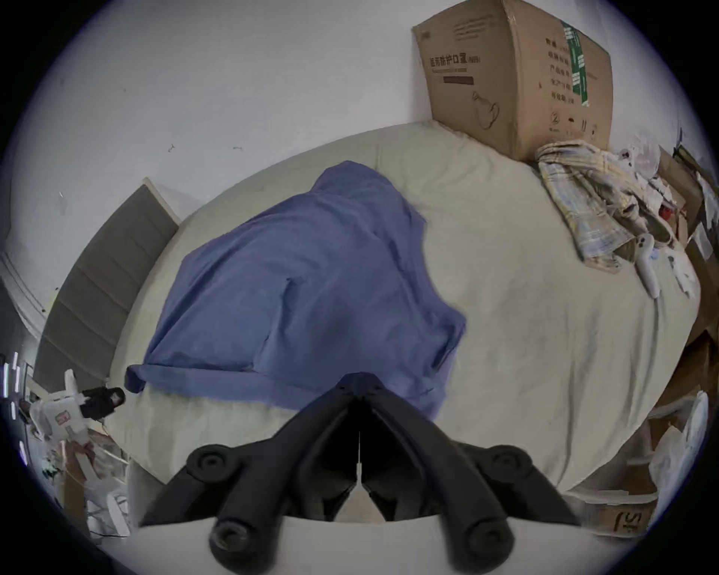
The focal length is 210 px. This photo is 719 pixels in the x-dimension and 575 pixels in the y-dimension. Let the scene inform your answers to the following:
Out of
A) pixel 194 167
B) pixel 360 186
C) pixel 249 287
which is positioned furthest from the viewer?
pixel 194 167

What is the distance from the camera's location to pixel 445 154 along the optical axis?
18.01 inches

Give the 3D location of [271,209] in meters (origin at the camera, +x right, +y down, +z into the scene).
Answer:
(-0.214, -0.191, 0.470)

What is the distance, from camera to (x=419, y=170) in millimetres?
425

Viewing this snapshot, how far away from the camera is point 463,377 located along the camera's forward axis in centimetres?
17.4

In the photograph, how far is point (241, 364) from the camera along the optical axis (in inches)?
9.79

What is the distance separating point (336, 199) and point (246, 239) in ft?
0.73

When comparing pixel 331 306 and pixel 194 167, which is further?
pixel 194 167

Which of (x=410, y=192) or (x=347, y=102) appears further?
(x=347, y=102)

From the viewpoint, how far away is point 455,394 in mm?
167

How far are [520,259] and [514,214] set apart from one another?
10.4 cm

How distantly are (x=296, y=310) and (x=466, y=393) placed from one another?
22.0cm

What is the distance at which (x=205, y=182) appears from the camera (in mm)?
837

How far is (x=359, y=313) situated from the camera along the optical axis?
0.24 meters

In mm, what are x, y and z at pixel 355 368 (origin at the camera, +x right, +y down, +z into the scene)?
(-3, 81, 205)

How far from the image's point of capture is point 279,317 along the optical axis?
25.9 cm

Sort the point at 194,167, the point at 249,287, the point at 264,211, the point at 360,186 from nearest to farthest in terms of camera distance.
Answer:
the point at 249,287, the point at 360,186, the point at 264,211, the point at 194,167

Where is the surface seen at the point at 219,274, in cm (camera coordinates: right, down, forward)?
(-30.1, -3.0, 39.4)

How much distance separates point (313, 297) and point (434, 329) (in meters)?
0.16

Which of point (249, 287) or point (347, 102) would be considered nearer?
point (249, 287)

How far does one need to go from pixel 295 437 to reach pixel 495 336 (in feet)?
0.68

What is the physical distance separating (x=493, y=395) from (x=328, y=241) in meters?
0.31

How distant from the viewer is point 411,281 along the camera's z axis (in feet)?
0.84
